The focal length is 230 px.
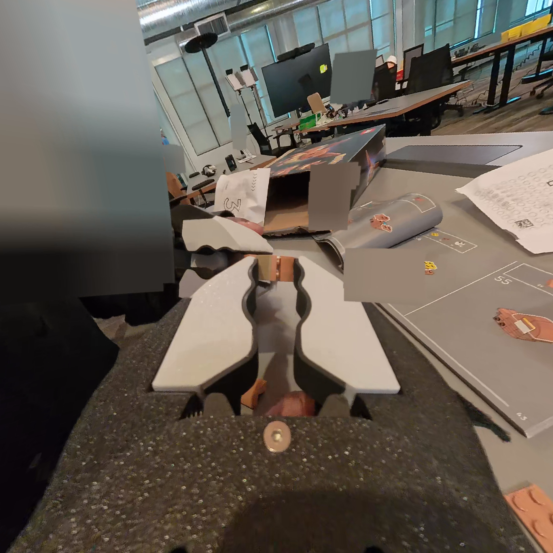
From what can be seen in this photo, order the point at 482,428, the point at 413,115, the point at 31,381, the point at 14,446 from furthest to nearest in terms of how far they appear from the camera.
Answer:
the point at 413,115, the point at 31,381, the point at 14,446, the point at 482,428

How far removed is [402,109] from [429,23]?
5315 millimetres

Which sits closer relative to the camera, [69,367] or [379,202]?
[69,367]

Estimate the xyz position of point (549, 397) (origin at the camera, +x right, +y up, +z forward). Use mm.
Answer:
(152, -67, 129)

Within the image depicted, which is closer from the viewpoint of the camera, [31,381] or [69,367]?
[31,381]

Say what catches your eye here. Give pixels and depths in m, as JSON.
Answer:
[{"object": "white paper bag", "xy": [244, 194], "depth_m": 0.459}, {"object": "curled instruction booklet", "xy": [397, 221], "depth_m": 0.263}, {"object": "printed white sheet", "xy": [514, 206], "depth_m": 0.250}, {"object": "grey bench", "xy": [418, 359], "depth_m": 0.071}, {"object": "opened printed cardboard box", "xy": [335, 155], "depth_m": 0.437}]

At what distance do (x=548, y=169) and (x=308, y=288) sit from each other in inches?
14.12

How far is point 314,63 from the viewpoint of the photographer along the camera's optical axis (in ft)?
14.64

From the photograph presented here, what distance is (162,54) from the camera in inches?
184.20

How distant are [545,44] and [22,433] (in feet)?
18.31

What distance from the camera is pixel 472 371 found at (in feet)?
0.49

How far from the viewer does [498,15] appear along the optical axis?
427.8 cm

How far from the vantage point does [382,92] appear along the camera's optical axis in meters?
3.33

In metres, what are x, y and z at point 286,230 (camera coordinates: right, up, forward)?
(0.016, 0.076, 0.383)

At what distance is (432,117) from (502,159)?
8.197ft

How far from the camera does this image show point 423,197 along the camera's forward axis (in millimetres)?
272

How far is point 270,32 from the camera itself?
16.400ft

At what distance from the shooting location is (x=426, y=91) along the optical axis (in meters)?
2.31
